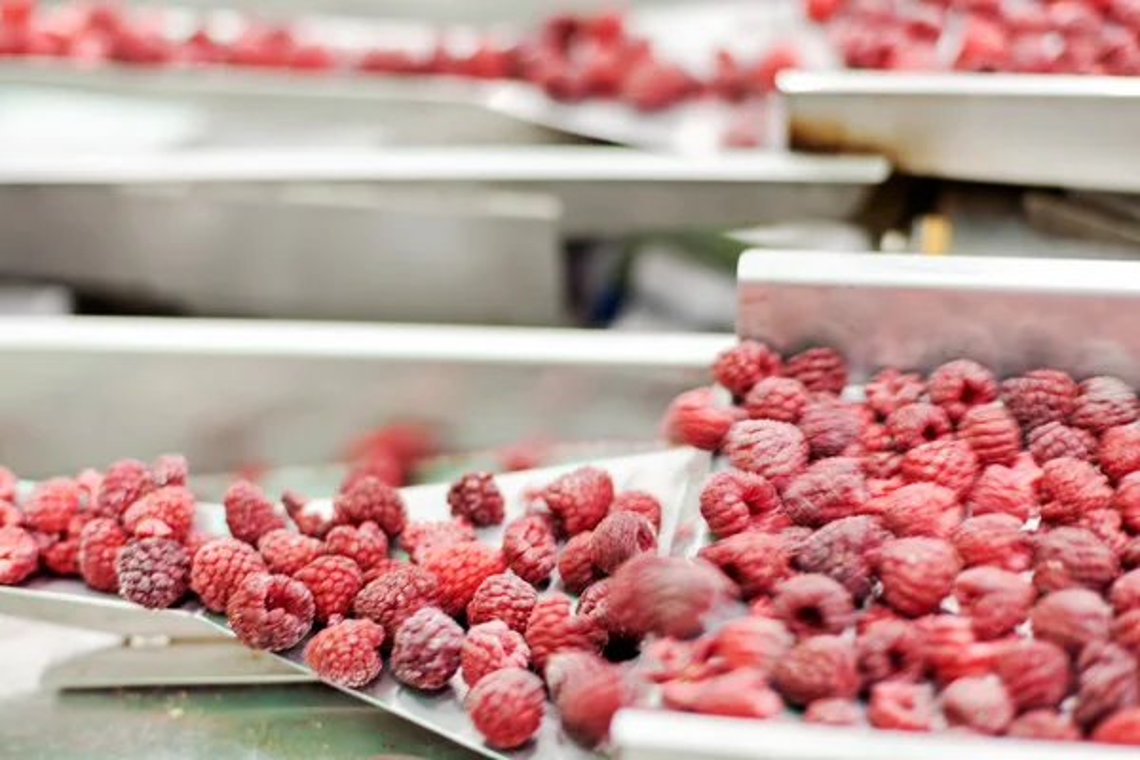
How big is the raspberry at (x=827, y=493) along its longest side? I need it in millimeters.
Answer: ~20 millimeters
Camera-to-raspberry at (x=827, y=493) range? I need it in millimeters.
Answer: ~413 millimeters
